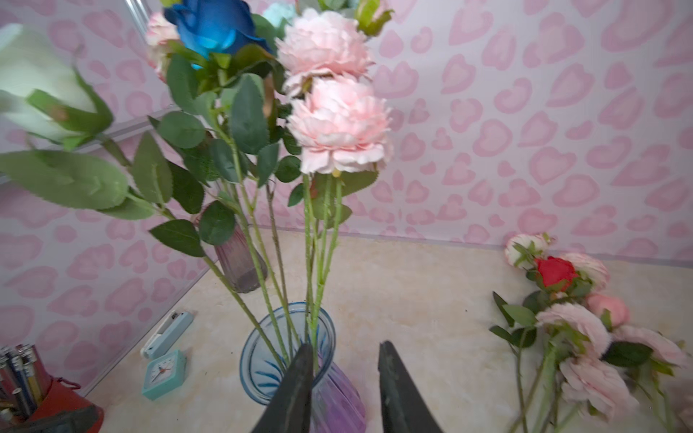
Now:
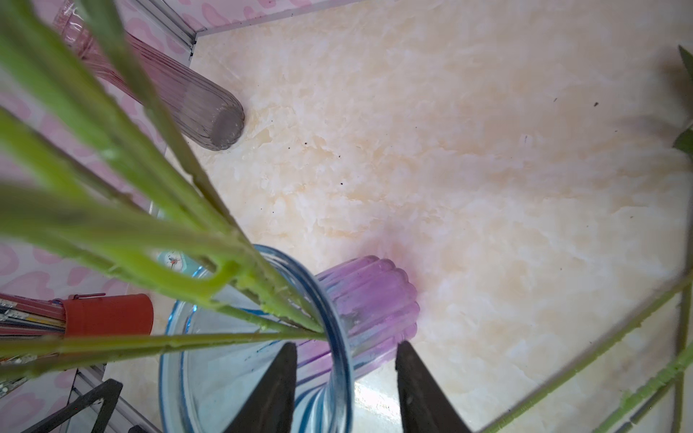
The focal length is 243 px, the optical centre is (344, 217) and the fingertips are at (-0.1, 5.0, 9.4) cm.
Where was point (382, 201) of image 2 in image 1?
[349, 346]
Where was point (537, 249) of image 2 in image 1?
[443, 391]
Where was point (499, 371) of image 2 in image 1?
out of view
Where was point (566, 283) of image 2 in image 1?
[462, 417]
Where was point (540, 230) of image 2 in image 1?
[444, 378]
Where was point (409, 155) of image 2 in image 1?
[370, 320]
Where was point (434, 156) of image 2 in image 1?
[384, 323]
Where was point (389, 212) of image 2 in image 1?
[353, 355]
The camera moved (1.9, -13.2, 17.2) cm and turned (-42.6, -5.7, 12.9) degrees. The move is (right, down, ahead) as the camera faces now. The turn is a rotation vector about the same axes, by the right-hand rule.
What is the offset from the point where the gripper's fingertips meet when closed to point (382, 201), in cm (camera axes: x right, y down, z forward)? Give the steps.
Match in image 1: (349, 346)
Lens distortion: small, but non-square pixels can throw off triangulation
Depth by eye ≈ 31.8 cm
Right of the camera ≈ 4.9 cm
Down from the camera ≈ -1.9 cm
Offset = (right, down, depth) - fingertips = (4.9, -1.9, 31.8) - (-0.1, 5.0, 9.4) = (5.0, -6.9, 22.4) cm
If I closed now, would that point be between the fingertips? no
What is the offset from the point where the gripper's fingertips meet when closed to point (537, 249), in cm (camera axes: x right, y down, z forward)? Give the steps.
Match in image 1: (443, 391)
Lens distortion: small, but non-square pixels can throw off triangulation
Depth by eye ≈ 24.7 cm
Right of the camera ≈ 19.7 cm
Down from the camera ≈ 3.0 cm
Offset = (right, down, depth) - fingertips = (19.7, 3.0, 24.7) - (-0.1, 5.0, 9.4) = (19.8, -2.0, 15.3) cm
If I closed now, would that point be between the fingertips? no
